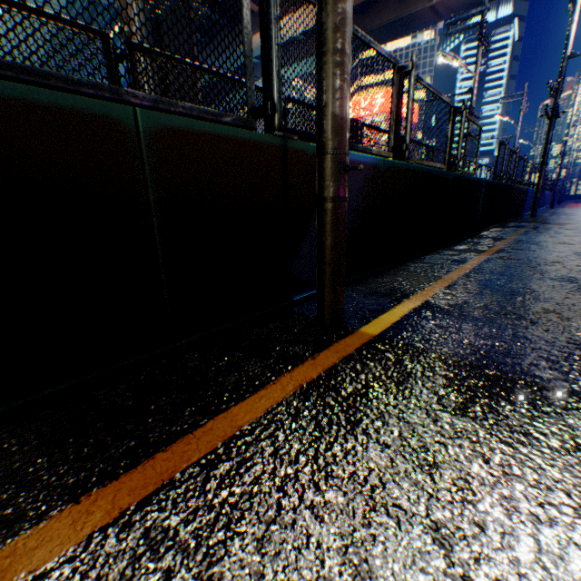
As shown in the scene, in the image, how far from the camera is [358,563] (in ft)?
2.37

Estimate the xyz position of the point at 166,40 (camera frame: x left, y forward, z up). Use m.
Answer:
(6.57, 15.41, 13.26)

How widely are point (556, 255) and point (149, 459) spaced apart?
5859mm

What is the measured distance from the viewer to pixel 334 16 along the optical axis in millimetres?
1582

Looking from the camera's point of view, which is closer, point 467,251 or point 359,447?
point 359,447

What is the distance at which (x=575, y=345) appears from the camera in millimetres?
1752

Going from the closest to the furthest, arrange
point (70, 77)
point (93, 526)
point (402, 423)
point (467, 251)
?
point (93, 526)
point (402, 423)
point (70, 77)
point (467, 251)

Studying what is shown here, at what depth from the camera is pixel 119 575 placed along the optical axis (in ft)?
2.33

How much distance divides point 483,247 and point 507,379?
4.88 meters

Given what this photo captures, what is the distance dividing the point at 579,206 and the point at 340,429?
37.5 metres

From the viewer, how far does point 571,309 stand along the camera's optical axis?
91.4 inches

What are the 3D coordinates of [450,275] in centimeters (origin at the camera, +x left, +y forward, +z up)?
(-191, 346, 18)

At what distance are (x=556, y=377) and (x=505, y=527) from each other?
101 cm

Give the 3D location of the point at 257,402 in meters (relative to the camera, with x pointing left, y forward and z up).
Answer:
(0.15, 1.32, -0.51)

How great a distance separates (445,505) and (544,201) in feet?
108

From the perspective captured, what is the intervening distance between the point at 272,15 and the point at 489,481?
2885 mm

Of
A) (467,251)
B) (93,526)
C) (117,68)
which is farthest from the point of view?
(467,251)

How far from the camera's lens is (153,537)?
79 centimetres

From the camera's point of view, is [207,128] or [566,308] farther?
[566,308]

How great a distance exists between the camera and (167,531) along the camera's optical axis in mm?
804

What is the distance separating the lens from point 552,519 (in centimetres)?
81

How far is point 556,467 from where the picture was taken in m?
0.96

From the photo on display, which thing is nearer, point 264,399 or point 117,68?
point 264,399
